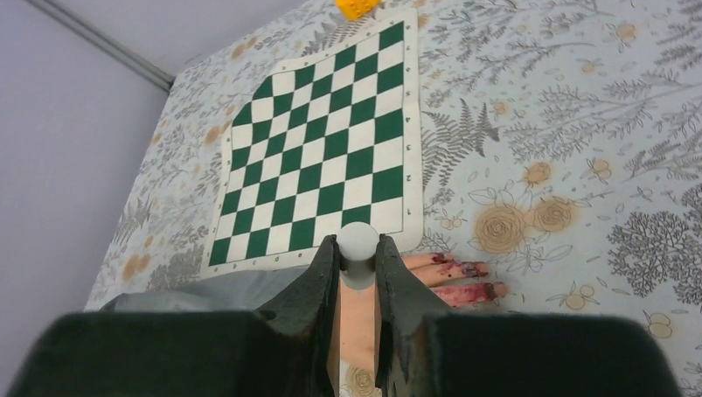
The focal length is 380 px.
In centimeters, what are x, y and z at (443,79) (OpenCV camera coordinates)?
(10.2, -13.2, 41.4)

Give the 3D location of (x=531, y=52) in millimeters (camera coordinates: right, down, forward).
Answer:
(176, -142, 361)

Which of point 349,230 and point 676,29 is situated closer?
point 349,230

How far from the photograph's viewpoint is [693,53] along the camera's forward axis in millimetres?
279

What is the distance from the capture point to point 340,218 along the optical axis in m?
0.42

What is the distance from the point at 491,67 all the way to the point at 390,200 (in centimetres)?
17.2

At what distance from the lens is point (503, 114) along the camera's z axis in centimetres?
35.3

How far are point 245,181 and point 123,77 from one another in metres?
0.57

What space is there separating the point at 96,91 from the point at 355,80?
0.67 metres

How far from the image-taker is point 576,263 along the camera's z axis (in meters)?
0.27

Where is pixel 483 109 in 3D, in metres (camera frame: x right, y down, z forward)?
(0.131, -0.087, 0.367)

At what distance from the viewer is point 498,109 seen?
1.174 ft

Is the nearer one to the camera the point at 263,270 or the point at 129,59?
the point at 263,270

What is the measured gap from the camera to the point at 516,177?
1.052ft

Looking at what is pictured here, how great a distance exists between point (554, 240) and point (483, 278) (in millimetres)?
61

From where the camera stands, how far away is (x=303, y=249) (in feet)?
1.41

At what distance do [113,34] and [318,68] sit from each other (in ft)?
1.91

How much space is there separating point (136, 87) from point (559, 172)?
0.95 m

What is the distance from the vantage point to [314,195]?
1.498 ft

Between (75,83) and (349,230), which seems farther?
(75,83)

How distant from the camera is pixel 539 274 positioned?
28.0cm

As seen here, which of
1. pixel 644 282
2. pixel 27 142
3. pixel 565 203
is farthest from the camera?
pixel 27 142

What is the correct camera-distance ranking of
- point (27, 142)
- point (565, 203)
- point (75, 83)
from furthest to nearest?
point (75, 83), point (27, 142), point (565, 203)
